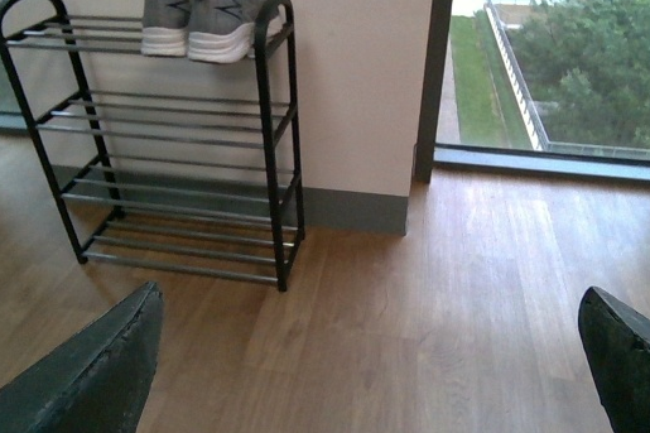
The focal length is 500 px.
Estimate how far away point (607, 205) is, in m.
1.341
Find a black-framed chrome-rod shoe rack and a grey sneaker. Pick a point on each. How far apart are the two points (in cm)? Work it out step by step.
Black-framed chrome-rod shoe rack: pixel (200, 240), depth ≈ 122.2 cm
Grey sneaker: pixel (225, 3), depth ≈ 75.0 cm
Gap across the image ≈ 43.6 cm
Depth gap = 122.2 - 75.0 = 47.2 cm
Total distance = √(gap across the image² + depth gap²) = √(43.6² + 47.2²) = 64.3 cm
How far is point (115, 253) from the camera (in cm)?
119.8
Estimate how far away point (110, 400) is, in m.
0.080
